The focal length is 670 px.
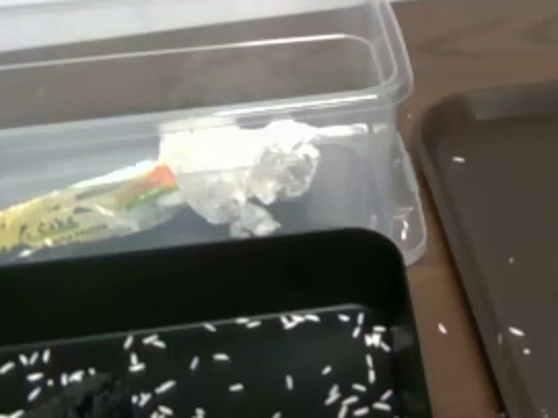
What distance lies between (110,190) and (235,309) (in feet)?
0.252

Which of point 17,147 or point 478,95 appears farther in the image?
point 478,95

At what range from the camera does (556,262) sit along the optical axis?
1.041ft

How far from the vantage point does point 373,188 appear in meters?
0.309

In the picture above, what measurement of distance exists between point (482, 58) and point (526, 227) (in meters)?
0.199

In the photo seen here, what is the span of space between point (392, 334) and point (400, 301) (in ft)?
0.061

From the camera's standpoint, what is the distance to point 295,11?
1.250 ft

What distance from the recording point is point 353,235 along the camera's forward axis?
29.7 centimetres

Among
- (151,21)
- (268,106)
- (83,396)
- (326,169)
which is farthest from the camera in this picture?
(151,21)

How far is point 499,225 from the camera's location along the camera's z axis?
0.344 meters

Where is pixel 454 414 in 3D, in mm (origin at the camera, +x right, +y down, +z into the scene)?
(70, 83, 265)

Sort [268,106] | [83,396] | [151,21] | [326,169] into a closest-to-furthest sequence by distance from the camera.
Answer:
[83,396]
[268,106]
[326,169]
[151,21]

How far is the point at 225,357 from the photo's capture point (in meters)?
0.307

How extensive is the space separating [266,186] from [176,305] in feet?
0.227

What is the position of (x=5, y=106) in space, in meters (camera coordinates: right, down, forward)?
(-0.155, -0.061, 0.422)

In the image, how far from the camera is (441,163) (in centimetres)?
39.1

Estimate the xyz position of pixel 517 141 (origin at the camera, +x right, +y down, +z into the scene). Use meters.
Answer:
(0.148, -0.042, 0.398)

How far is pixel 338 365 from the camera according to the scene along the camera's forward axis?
292 mm

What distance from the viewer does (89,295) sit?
0.320 m

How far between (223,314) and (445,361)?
0.343 ft

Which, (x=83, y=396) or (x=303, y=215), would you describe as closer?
(x=83, y=396)

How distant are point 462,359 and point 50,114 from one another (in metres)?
0.282
